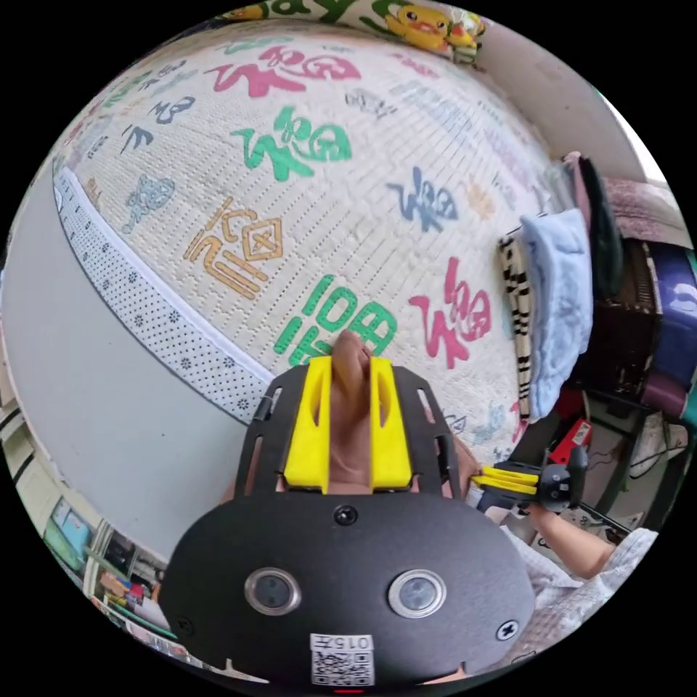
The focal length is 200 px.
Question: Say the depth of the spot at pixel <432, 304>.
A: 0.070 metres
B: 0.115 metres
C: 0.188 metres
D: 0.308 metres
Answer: C

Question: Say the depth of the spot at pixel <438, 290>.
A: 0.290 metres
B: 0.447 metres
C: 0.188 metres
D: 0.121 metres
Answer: C

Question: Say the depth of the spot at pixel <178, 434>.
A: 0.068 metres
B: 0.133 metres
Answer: B

